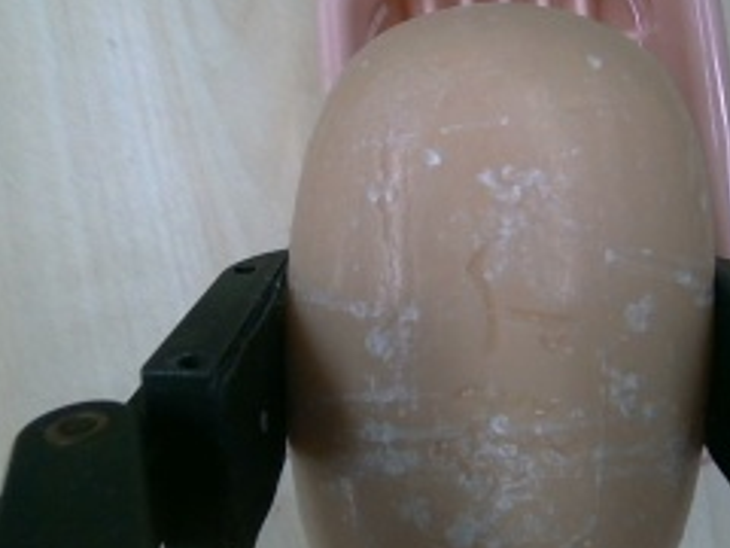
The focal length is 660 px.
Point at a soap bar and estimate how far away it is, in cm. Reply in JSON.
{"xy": [500, 278], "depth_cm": 6.8}
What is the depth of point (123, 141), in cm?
17.1
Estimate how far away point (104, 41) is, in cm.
17.1
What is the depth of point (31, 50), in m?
0.172
